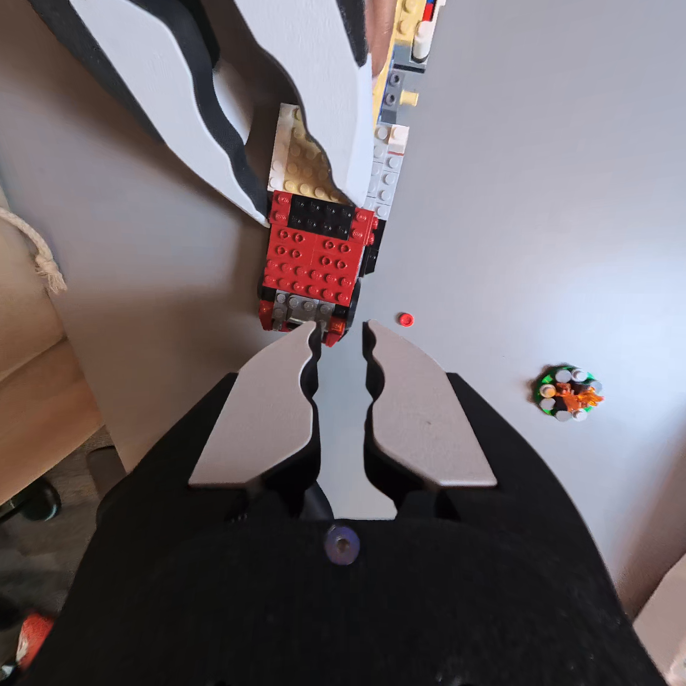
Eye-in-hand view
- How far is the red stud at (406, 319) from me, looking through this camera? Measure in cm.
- 17.3 cm.
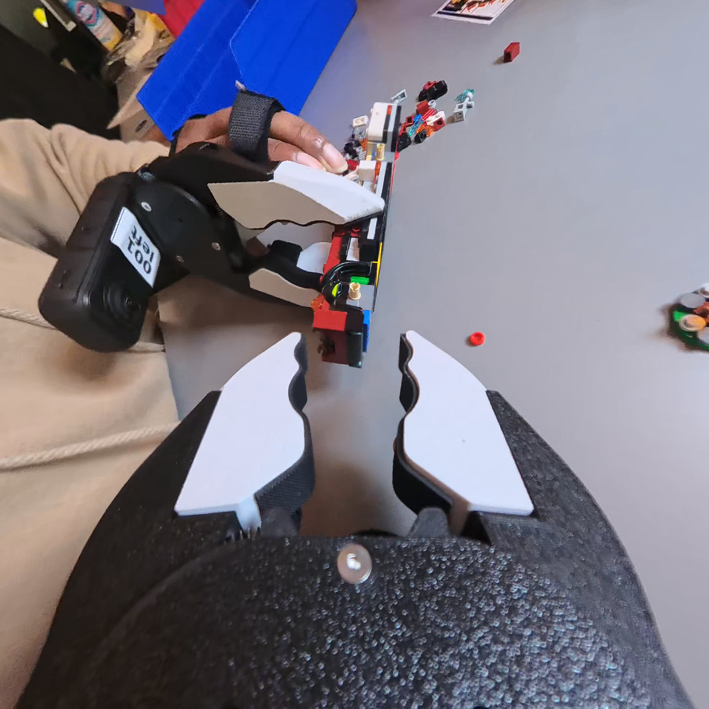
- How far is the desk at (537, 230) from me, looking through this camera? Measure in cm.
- 19.0 cm.
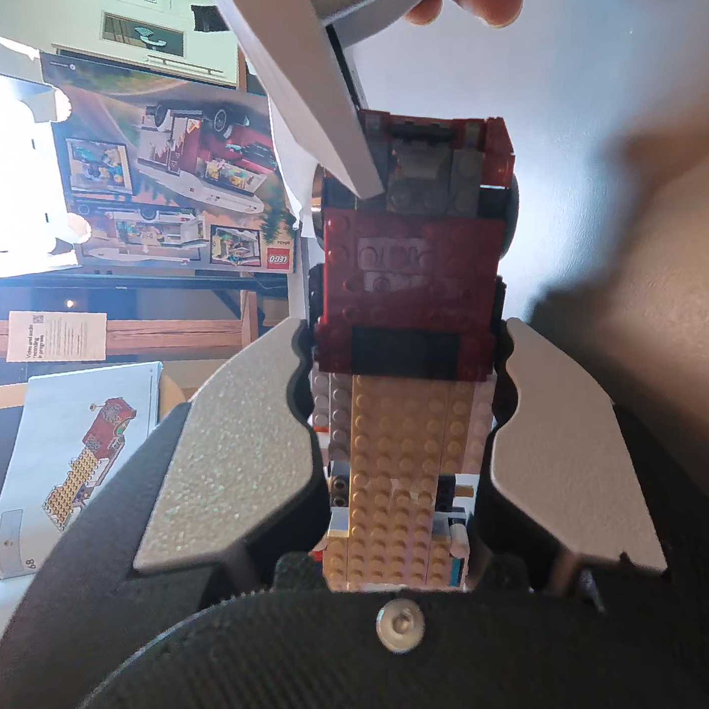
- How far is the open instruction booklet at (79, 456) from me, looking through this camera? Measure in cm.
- 42.9 cm.
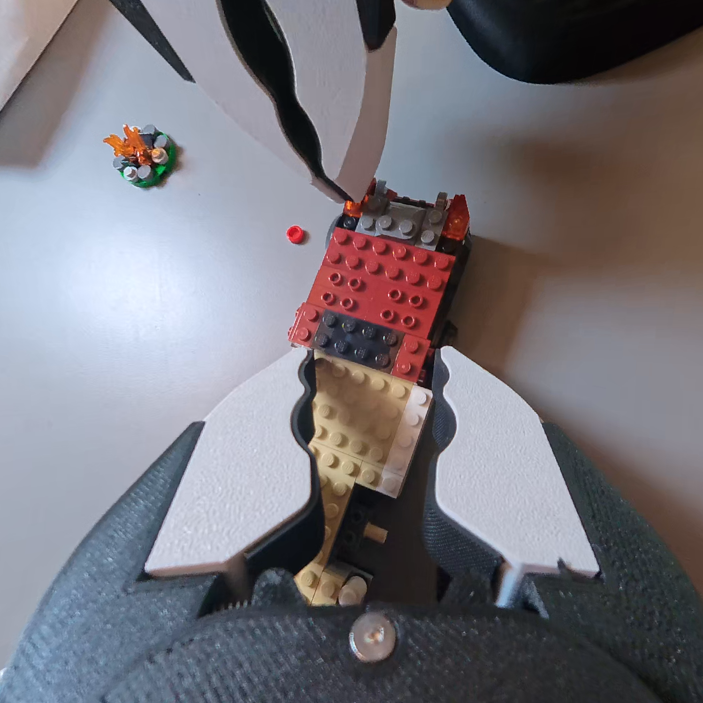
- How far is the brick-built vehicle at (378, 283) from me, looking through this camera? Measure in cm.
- 14.3 cm.
